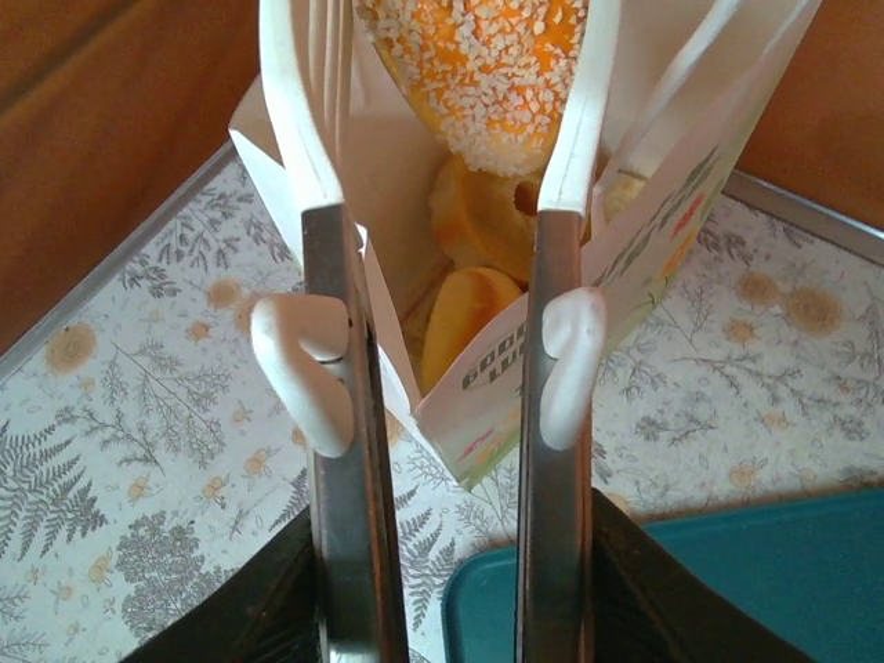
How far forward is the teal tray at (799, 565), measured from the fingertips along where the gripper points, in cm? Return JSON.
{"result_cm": 15.6}
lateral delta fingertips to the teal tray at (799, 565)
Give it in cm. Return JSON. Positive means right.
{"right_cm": 21.3}
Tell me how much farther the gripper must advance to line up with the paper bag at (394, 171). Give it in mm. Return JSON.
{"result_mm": 206}
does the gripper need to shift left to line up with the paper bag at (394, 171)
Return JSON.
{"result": true}
